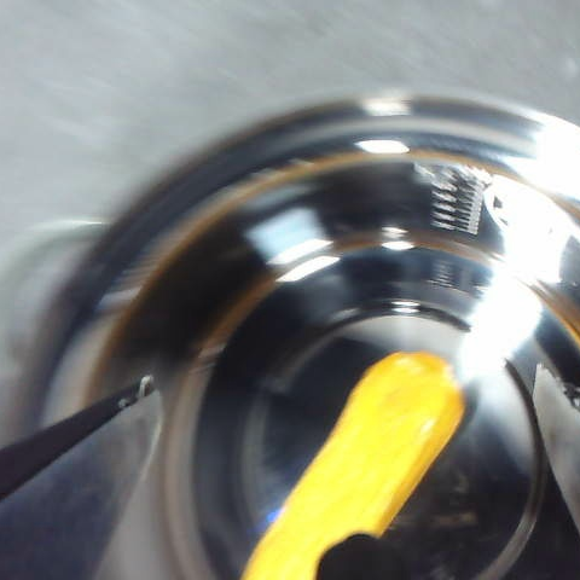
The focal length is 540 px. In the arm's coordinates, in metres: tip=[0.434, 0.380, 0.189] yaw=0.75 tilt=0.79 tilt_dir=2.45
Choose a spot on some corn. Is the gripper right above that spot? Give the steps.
Corn: at (361, 465)
Spot straight below the gripper: (375, 437)
Gap right in the image ≈ -0.006 m
Gap up in the image ≈ -0.009 m
Image right, in the arm's axes = (cos(yaw), sin(yaw)) = (cos(0.75), sin(0.75)) = (0.732, 0.682)
Image up, in the arm's axes = (-sin(yaw), cos(yaw)) = (-0.682, 0.732)
Move = gap right * image right + gap up * image up = -0.006 * (0.732, 0.682) + (-0.009) * (-0.682, 0.732) = (0.002, -0.011) m
Goal = tip + move = (0.434, 0.380) + (0.002, -0.011) = (0.436, 0.369) m
Length of the move = sqrt(0.002^2 + (-0.011)^2) = 0.011 m
Lined up (within 0.02 m)? 0.011 < 0.02, so yes
